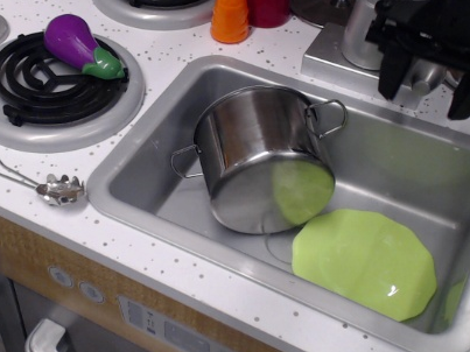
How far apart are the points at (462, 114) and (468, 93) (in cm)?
1.7
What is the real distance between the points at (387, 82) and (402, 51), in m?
0.031
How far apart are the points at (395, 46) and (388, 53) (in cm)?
0.8
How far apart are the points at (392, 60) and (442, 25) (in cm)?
4.0
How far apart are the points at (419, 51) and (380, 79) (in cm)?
3.2
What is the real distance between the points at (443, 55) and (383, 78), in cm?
4.0
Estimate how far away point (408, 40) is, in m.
0.435
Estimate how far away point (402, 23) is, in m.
0.437
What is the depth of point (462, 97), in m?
0.463
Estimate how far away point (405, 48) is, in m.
0.434
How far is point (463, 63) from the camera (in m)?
0.438
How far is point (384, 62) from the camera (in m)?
0.450
